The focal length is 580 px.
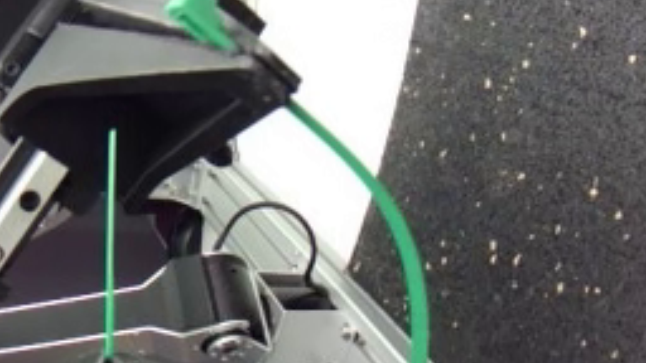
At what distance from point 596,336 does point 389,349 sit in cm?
16.5

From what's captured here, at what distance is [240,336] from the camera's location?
1.323 feet

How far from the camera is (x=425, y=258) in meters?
0.43

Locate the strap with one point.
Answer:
(417, 288)

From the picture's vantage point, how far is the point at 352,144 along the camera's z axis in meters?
0.55

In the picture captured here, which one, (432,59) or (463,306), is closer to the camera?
(463,306)

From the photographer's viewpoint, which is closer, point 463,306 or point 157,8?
point 157,8

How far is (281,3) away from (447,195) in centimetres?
37.8

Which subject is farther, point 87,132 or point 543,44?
point 543,44

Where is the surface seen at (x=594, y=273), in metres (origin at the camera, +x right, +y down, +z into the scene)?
(0.160, 0.047, 0.300)

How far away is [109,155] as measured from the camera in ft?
0.45

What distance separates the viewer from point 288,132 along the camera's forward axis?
654 millimetres

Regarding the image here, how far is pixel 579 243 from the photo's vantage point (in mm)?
313

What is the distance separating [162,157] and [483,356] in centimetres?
29.4

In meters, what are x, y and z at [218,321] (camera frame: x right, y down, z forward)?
(-0.073, 0.101, 0.400)

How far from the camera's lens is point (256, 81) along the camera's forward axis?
0.10 m

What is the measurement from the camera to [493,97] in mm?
380
